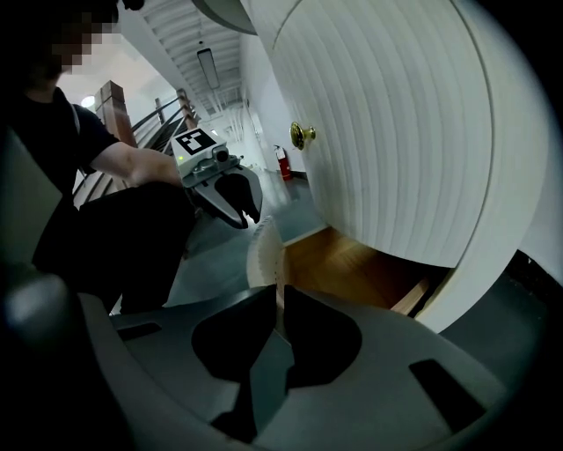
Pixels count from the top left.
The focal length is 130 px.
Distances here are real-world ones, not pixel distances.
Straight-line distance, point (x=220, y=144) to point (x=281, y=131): 1.72 m.
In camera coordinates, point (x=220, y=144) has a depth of 0.20 m.
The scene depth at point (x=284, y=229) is 0.77 m.
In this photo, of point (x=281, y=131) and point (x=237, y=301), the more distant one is point (x=281, y=131).
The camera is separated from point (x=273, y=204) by 1.16 m.
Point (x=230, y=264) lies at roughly 0.62 m from the camera.
